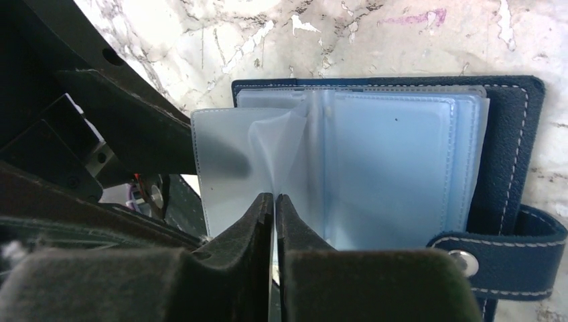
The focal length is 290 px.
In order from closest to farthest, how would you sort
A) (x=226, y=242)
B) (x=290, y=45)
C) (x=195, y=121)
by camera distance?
(x=226, y=242) < (x=195, y=121) < (x=290, y=45)

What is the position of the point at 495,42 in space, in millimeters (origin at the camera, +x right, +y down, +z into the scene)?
(68, -39, 94)

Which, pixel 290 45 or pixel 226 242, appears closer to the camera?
pixel 226 242

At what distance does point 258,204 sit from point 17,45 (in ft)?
0.379

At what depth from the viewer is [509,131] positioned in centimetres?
9.1

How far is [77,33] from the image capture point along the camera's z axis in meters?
0.120

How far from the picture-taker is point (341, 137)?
13.2cm

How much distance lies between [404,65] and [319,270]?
0.107 metres

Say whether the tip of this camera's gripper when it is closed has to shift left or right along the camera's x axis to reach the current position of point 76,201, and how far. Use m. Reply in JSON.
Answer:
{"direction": "left", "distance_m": 0.063}

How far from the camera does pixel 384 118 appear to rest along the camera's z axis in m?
0.111

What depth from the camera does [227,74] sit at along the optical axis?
0.203 meters

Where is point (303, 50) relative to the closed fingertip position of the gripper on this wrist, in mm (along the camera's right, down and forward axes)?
(14, -77, 2)

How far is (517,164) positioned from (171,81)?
26.2 cm

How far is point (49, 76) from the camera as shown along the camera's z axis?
0.128m

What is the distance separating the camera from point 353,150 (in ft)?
0.424

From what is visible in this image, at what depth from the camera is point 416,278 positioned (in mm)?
32

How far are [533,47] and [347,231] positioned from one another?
0.329ft

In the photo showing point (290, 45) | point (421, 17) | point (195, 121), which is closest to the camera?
point (421, 17)

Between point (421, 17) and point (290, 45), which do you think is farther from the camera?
point (290, 45)

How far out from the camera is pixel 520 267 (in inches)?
3.39

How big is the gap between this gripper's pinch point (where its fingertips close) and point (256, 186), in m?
0.012

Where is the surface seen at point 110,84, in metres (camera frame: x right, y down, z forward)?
(-0.075, -0.033, 0.123)

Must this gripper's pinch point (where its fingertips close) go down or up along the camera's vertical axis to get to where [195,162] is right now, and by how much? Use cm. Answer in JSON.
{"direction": "up", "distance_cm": 1.9}

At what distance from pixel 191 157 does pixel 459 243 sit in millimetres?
119

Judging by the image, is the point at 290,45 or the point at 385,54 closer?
the point at 385,54

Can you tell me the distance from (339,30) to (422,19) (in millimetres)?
37

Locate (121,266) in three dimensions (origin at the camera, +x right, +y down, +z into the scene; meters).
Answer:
(-0.019, 0.012, 0.033)
